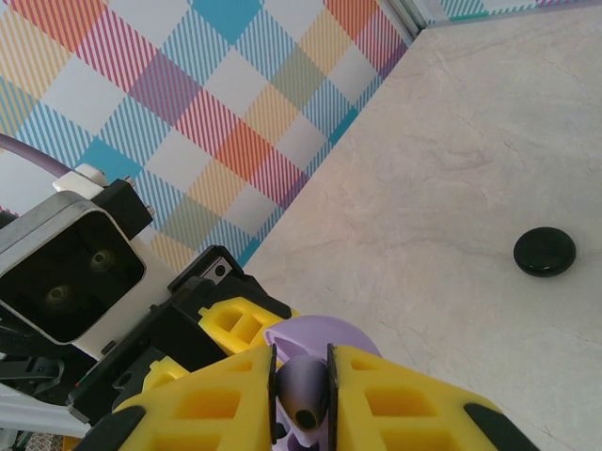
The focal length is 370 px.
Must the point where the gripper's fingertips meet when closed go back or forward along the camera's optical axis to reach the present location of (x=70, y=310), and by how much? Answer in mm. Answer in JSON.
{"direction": "forward", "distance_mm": 38}

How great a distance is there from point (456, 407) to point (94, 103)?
66.4cm

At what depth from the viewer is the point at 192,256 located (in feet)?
2.439

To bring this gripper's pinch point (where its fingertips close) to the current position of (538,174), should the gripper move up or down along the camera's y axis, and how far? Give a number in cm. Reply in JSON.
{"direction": "up", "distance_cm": 9.2}

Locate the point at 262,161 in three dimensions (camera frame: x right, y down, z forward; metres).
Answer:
(-0.067, -0.131, 0.737)

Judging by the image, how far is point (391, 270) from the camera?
472 mm

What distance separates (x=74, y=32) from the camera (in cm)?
53.9

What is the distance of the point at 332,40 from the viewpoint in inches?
28.05

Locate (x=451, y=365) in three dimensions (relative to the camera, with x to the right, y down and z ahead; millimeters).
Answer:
(152, 136, 361)

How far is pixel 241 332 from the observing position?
142mm

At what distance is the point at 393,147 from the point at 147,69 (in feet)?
1.373

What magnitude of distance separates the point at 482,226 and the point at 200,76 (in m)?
0.506

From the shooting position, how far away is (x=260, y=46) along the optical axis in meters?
0.659

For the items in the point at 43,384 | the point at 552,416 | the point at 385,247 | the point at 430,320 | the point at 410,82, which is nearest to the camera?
the point at 43,384

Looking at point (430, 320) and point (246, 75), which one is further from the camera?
point (246, 75)

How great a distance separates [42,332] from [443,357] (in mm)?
352

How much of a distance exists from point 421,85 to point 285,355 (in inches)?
24.25

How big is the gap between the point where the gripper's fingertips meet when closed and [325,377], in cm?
1.1

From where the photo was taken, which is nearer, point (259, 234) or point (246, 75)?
point (246, 75)

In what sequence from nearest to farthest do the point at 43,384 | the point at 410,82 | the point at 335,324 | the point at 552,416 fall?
the point at 335,324 < the point at 43,384 < the point at 552,416 < the point at 410,82

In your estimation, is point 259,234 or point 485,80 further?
point 259,234

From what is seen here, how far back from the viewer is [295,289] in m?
0.584

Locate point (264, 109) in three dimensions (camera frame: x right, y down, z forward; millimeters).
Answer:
(-60, -224, 703)

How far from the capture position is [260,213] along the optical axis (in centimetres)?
77.5

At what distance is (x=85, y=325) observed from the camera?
0.138 metres

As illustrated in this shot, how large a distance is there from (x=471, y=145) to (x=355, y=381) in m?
0.486

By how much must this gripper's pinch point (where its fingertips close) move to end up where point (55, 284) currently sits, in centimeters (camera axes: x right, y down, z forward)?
(-8.3, -1.6, 3.1)
